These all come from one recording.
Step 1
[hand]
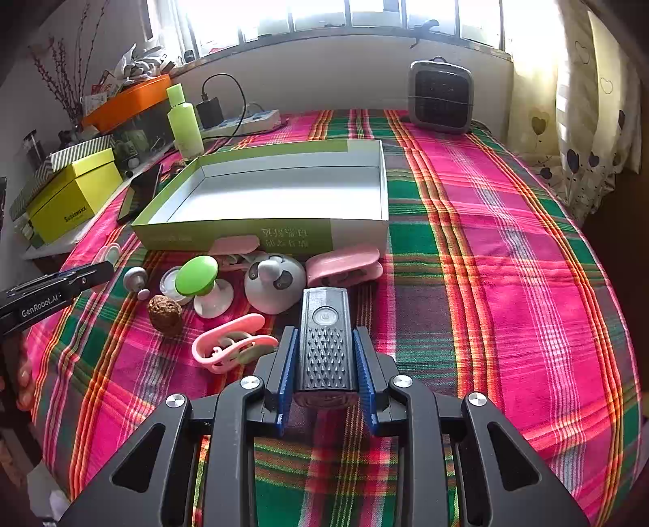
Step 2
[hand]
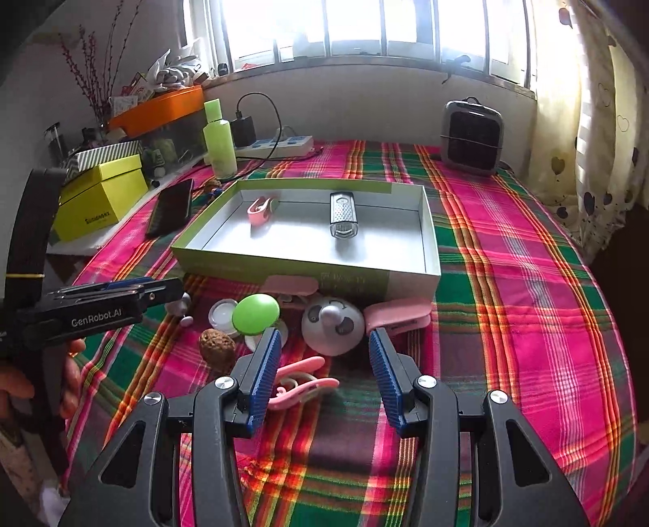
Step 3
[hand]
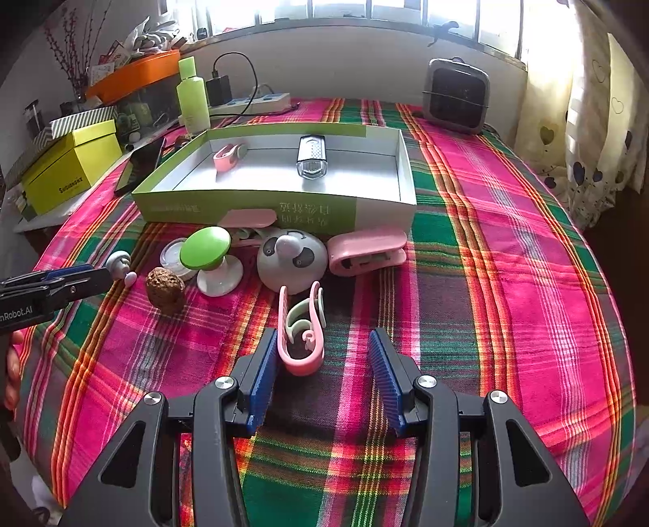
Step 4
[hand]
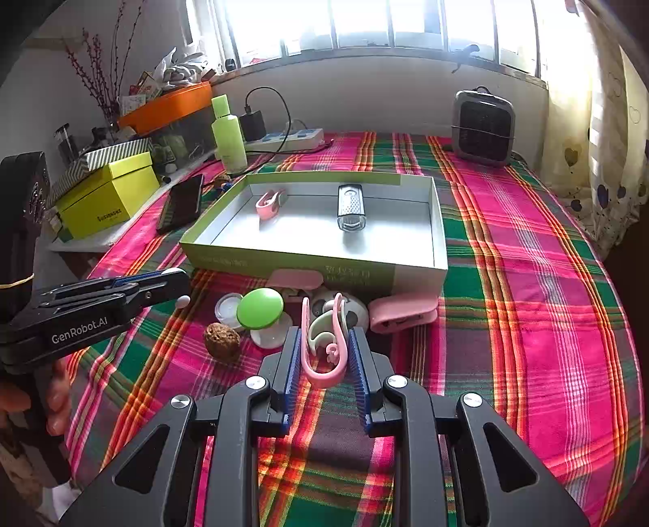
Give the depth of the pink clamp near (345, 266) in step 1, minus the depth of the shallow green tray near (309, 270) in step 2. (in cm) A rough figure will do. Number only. -4
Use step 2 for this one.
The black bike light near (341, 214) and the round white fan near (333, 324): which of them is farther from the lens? black bike light
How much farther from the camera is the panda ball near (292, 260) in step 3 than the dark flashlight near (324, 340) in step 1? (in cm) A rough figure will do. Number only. 3
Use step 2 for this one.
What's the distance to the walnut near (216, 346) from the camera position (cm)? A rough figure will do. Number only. 15
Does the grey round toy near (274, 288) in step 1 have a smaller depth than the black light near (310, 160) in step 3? Yes
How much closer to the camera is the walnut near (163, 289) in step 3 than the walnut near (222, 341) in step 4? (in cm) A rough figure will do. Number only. 3
